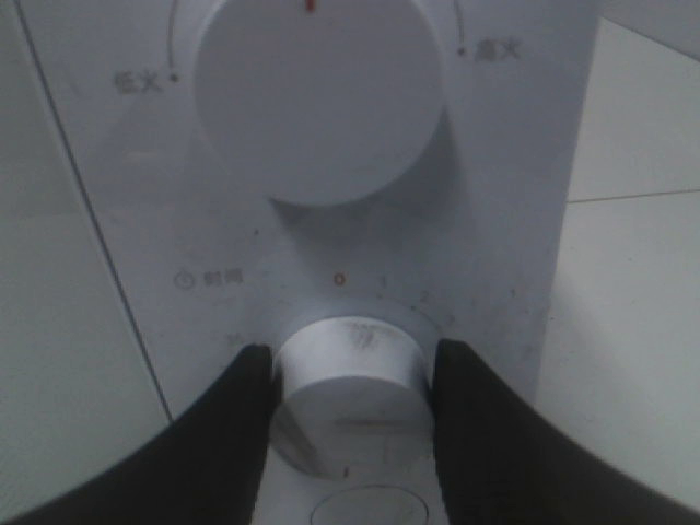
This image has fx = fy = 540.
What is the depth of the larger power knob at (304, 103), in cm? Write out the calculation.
True size ≈ 3.6 cm
Opposite edges: (196, 103), (442, 103)
Size in the image = 442 − 196 = 246 px
Distance = focal length × true size / size in the image = 540 × 3.6 / 246 = 7.9 cm
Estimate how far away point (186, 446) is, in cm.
7.7
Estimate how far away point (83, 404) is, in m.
0.13
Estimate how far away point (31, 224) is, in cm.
10.7
